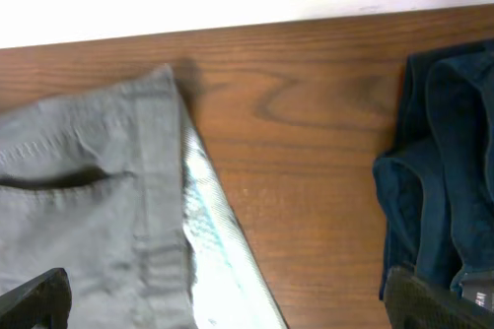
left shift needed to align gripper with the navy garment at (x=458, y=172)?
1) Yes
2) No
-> 2)
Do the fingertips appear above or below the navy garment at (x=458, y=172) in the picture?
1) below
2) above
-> 1)
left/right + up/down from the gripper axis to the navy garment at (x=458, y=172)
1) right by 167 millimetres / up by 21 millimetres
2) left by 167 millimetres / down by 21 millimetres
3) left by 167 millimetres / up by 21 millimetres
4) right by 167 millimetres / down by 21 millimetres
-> 4)
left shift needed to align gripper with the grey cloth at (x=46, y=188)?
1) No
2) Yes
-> 2)
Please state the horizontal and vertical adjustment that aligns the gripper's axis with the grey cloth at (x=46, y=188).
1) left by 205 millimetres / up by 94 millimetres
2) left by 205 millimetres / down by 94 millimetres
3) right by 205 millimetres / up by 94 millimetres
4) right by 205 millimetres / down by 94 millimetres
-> 2)
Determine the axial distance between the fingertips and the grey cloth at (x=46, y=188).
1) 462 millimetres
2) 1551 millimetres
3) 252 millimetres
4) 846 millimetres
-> 3)
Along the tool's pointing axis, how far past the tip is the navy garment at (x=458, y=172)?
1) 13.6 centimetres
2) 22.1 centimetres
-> 1)
